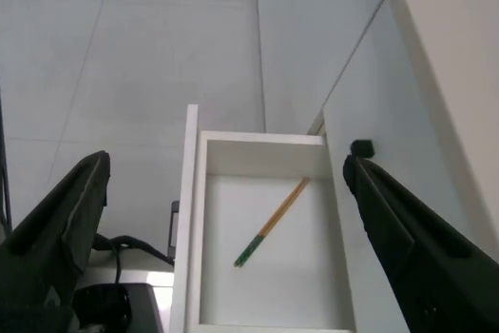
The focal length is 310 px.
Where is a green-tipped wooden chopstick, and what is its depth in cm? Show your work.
Position in the image: (272, 222)
Edges: (235, 267), (308, 177)
Size in the image = √((308 − 235)² + (267 − 177)²) = 116 px
Real size ≈ 23.5 cm
Depth = focal length × real size ÷ size in the image = 310 × 23.5 ÷ 116 = 62.8 cm
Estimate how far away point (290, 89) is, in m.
0.74
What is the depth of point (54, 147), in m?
1.16
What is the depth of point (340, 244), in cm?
61.9
